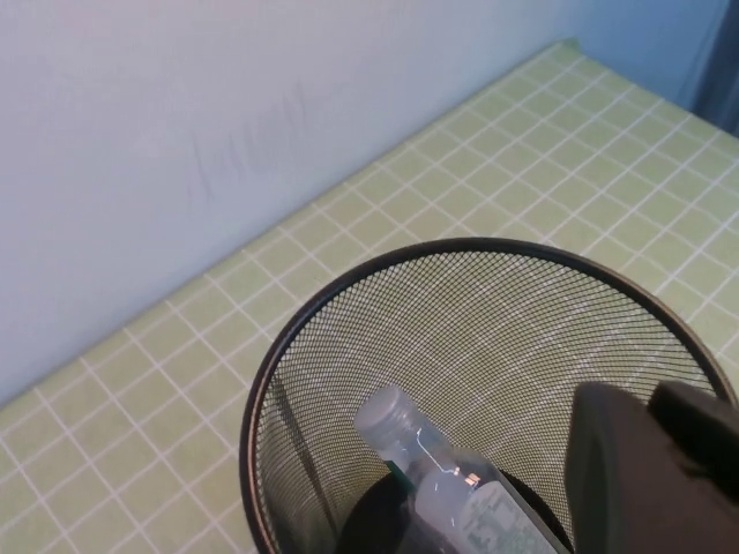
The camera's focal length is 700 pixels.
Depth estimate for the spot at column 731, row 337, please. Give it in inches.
24.5 in
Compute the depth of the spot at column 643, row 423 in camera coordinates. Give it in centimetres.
9.4 cm
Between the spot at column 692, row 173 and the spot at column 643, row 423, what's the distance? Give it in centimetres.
70.9 cm
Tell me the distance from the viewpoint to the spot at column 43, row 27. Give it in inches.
16.0 in
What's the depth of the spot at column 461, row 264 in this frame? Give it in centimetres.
40.7 cm
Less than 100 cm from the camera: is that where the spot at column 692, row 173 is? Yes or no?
Yes
